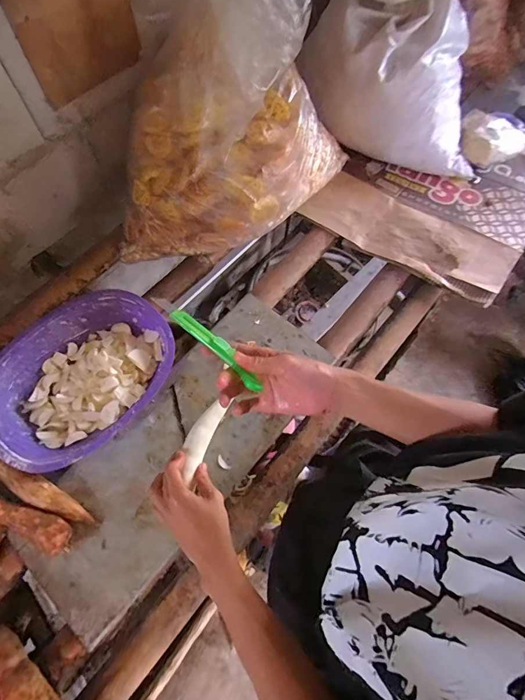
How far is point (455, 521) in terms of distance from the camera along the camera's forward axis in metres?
0.302

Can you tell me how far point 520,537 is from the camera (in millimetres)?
253

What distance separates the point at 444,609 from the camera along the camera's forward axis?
28.0 centimetres

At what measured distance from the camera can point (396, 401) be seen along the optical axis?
0.450m

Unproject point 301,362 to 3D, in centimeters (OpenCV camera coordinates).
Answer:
(4.4, 1.3, 43.9)

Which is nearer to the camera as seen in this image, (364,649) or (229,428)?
(364,649)

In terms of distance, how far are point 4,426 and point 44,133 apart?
1.607 ft

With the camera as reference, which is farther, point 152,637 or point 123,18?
point 123,18

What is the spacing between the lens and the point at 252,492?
1.941ft

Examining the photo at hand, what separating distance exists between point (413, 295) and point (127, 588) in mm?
671

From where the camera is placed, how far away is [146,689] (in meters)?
1.174

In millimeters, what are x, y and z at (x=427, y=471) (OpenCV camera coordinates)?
(165, 121, 395)

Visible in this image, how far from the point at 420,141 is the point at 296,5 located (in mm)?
470

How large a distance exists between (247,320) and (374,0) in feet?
2.138

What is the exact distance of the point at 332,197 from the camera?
0.815m

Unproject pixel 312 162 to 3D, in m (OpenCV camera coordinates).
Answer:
(0.094, -0.357, 0.693)

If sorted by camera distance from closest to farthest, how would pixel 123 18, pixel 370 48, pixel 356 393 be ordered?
pixel 356 393 < pixel 123 18 < pixel 370 48

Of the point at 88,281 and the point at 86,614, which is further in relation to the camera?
the point at 88,281

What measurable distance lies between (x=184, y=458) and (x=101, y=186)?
599 mm

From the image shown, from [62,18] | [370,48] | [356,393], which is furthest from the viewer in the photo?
[370,48]

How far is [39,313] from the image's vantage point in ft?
2.259

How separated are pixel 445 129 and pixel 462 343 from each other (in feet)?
3.753

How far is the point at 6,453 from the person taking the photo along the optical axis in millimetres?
540
